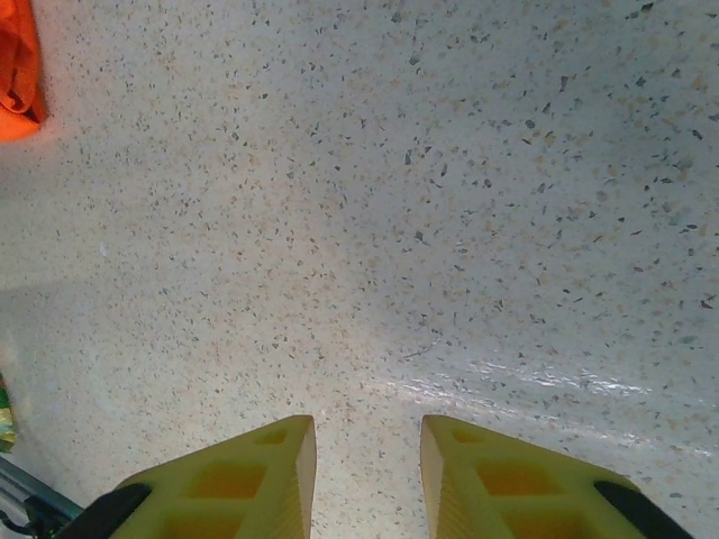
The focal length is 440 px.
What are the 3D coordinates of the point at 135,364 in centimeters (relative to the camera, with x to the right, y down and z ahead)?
(-17.2, 6.9, 33.4)

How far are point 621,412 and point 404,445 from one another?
0.321 feet

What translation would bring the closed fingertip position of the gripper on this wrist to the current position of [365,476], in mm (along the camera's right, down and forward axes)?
(1, 73, 139)

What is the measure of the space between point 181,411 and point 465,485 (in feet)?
0.980

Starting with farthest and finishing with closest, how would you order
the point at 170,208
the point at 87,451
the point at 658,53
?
1. the point at 87,451
2. the point at 170,208
3. the point at 658,53

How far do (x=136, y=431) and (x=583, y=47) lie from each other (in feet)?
1.297

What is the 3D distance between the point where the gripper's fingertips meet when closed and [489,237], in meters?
0.101

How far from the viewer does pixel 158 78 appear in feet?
0.800

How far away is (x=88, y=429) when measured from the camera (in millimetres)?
411

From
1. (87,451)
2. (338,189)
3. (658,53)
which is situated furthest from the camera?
(87,451)

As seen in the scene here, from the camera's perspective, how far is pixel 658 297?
14.2 cm

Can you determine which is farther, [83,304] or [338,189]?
[83,304]

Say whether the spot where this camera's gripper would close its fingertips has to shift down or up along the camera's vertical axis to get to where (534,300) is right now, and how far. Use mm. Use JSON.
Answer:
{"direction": "up", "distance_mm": 25}

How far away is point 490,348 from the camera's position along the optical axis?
0.178 m

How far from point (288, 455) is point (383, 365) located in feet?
0.456

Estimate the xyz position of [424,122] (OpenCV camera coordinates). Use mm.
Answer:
(24, -59, 170)

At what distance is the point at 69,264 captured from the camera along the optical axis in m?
0.353

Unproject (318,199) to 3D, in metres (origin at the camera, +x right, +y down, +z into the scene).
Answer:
(-0.020, -0.035, 0.205)

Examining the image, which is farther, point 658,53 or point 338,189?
point 338,189

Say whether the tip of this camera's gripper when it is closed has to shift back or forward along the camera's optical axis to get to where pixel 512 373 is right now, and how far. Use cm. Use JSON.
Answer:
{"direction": "forward", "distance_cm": 8.2}

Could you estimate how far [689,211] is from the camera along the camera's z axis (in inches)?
5.24

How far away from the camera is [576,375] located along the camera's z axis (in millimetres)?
162

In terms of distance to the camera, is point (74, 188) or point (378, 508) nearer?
point (378, 508)

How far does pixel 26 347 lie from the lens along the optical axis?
44.5 cm

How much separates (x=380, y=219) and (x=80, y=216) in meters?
0.257

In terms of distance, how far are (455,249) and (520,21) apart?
0.268ft

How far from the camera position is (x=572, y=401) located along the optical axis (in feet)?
0.542
